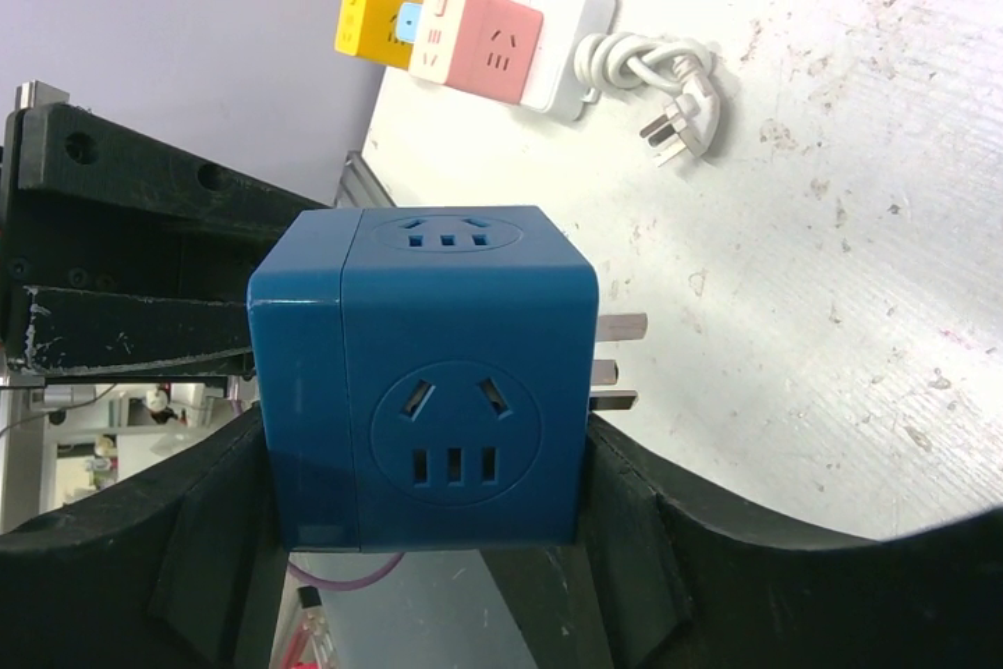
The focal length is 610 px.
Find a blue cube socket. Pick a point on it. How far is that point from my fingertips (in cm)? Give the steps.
Where the fingertips would meet: pixel (427, 407), depth ≈ 14.9 cm
Blue cube socket: pixel (421, 307), depth ≈ 10.1 cm
Ahead = object depth − fingertip depth = 10.1 − 14.9 = -4.8 cm
Right of the fingertips ≈ 0.0 cm
Down from the fingertips ≈ -2.3 cm
Straight-line distance = √(ahead² + right² + down²) = √((-4.8)² + 0.0² + (-2.3)²) = 5.3 cm
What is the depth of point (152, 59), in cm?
58.9
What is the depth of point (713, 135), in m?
0.316
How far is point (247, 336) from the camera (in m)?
0.174
